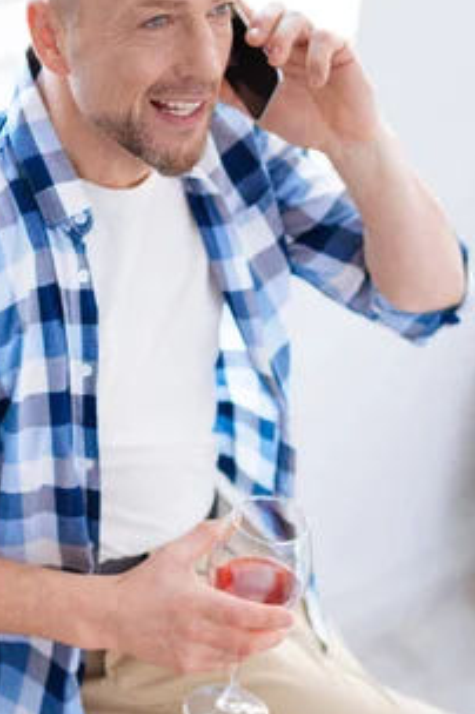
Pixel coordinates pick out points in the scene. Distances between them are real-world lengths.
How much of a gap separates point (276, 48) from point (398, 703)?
78 centimetres

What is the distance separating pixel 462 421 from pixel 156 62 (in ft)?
5.08

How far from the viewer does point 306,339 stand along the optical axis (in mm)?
2678

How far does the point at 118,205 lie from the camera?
74.0 inches

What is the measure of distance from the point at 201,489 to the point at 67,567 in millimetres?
211

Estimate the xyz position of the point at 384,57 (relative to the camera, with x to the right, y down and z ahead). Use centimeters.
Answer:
(20, -42, 246)

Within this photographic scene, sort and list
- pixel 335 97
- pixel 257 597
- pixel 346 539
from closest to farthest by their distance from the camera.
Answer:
pixel 257 597, pixel 335 97, pixel 346 539

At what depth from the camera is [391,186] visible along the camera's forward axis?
1982mm

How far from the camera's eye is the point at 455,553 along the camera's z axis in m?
3.32

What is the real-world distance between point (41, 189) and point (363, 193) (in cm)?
40

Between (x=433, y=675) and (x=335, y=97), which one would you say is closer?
(x=335, y=97)

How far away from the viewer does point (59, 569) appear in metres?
1.89

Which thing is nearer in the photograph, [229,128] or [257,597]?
[257,597]

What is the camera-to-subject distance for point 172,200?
76.3 inches

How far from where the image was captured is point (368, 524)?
121 inches

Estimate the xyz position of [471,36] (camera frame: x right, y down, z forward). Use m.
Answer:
(0.34, -0.46, 2.57)

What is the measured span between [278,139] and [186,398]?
33 cm

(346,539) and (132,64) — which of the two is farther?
(346,539)

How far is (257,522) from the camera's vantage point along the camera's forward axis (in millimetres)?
1676

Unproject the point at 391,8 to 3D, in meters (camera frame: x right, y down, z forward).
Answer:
(0.21, -0.48, 2.43)

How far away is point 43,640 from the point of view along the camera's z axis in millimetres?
1892

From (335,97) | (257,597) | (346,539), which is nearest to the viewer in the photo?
(257,597)

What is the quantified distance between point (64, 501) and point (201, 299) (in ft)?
0.95
